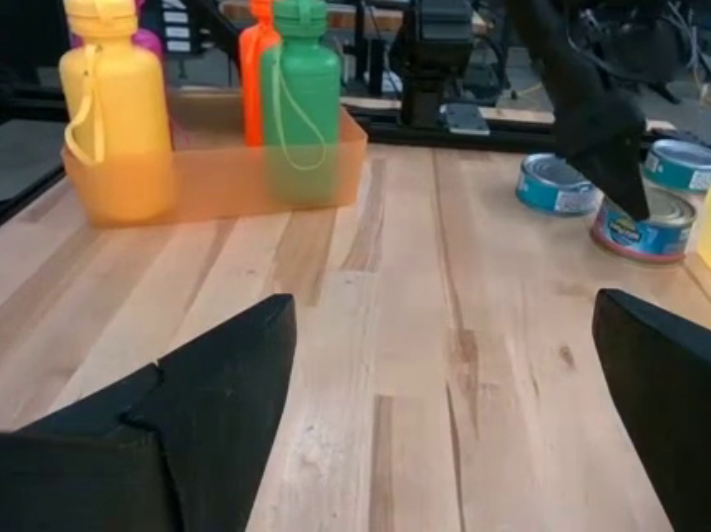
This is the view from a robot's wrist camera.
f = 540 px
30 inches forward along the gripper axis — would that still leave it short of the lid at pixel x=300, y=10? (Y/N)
N

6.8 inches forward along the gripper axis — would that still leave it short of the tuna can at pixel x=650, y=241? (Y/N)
Y

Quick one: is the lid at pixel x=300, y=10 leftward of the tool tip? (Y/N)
Y

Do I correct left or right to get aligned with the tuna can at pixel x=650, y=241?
right

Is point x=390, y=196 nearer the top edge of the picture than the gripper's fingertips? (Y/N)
Y

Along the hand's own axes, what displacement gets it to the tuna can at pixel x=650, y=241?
7.8 inches to the right / 4.6 inches down / 13.2 inches forward

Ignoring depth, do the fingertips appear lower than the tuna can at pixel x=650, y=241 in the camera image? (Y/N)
Y

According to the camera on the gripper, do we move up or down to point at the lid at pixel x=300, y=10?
up

